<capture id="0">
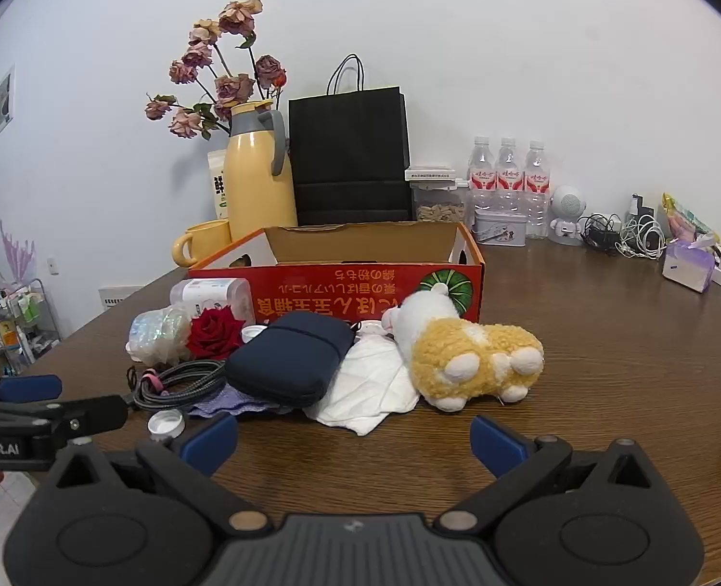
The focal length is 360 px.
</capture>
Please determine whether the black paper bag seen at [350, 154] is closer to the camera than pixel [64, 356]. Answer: no
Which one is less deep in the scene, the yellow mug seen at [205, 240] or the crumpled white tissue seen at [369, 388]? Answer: Should be the crumpled white tissue.
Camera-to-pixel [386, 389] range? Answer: About 25.8 cm from the camera.
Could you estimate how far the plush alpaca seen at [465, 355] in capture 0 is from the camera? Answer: 22.2 cm or so.
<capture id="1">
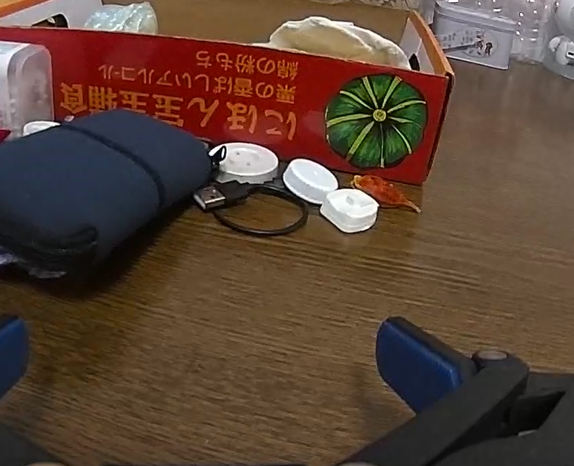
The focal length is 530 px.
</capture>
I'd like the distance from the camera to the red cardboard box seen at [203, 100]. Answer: I'd estimate 30.6 cm.
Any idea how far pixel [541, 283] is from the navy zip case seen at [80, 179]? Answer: About 22.3 cm.
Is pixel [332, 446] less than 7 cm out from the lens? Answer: no
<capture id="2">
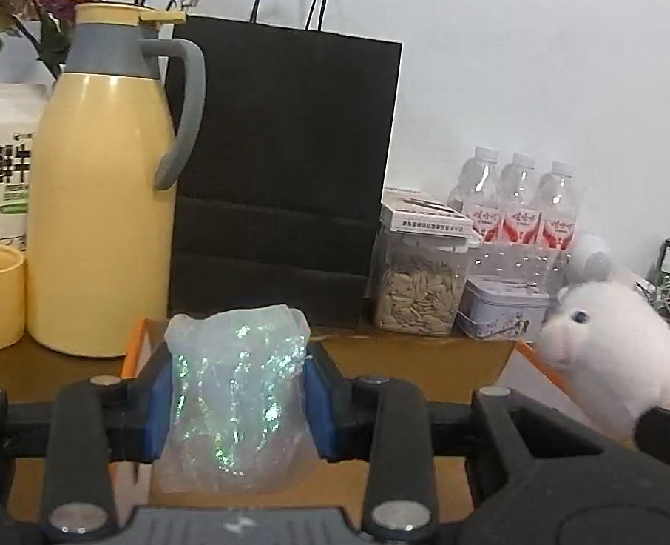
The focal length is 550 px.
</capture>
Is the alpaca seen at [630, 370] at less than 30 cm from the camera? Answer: yes
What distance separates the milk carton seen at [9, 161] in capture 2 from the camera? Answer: 46.8 cm.
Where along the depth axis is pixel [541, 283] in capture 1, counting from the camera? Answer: Depth: 25.3 cm.
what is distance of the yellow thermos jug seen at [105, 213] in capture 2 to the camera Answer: It's 42.6 cm away.
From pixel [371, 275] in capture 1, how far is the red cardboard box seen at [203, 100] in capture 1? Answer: Close to 14.5 cm.
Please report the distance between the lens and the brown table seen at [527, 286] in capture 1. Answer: That's 25.0 cm.
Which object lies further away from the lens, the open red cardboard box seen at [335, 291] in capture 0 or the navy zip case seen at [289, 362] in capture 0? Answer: The open red cardboard box, by depth.
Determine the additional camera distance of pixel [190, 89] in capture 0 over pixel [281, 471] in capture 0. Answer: 62.6 cm.
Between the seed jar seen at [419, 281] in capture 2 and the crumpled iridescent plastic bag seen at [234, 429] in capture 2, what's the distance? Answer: The distance is about 51.3 cm.
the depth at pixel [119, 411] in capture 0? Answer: Somewhere near 14.9 cm.
